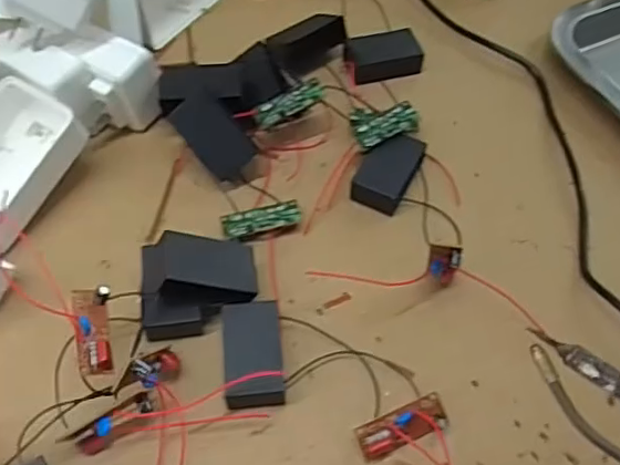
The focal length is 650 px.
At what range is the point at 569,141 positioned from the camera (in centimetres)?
40.3

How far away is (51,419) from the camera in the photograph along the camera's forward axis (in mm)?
279

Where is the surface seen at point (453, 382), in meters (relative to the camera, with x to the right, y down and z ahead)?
(0.070, 0.073, 0.316)

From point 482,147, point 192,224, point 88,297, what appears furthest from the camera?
point 482,147

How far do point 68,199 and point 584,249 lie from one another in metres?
0.298

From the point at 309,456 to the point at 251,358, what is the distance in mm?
53

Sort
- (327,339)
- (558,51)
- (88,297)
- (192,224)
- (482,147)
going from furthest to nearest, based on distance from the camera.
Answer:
1. (558,51)
2. (482,147)
3. (192,224)
4. (327,339)
5. (88,297)

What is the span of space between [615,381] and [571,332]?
0.495ft

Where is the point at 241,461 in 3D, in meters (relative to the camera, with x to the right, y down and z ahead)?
(-0.031, 0.104, 0.296)

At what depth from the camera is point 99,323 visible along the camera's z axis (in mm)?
294

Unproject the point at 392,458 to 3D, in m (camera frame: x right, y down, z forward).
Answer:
(0.038, 0.104, 0.297)

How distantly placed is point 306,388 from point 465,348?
0.272ft

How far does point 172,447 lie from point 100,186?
0.168 metres

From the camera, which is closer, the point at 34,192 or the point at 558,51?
the point at 34,192

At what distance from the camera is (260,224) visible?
36.0 centimetres

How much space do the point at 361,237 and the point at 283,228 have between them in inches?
1.77

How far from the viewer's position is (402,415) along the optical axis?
0.297 m

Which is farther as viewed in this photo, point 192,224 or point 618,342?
point 192,224

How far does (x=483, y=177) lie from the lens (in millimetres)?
393

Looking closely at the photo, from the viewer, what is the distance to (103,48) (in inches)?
14.82

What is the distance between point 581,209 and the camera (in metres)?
0.377

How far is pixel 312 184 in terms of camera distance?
0.383 meters
